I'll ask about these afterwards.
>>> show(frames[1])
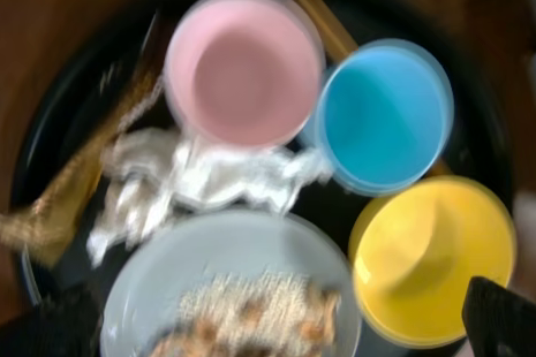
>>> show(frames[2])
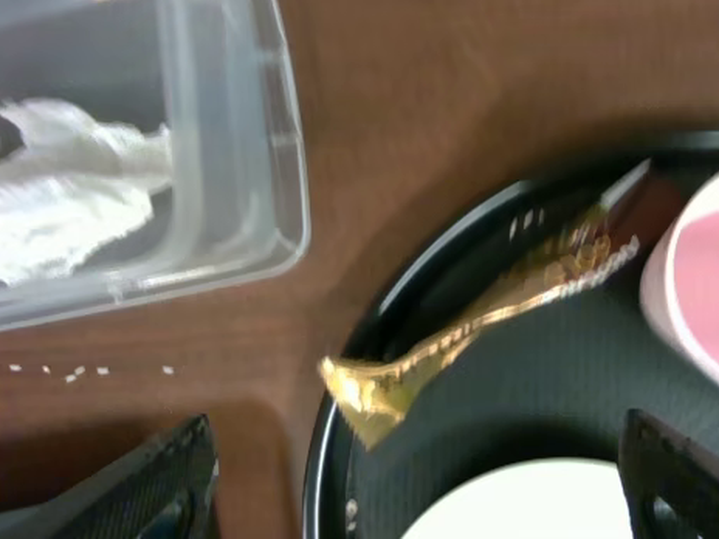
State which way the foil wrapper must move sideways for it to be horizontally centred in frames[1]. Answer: right
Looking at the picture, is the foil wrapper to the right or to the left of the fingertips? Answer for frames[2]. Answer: right
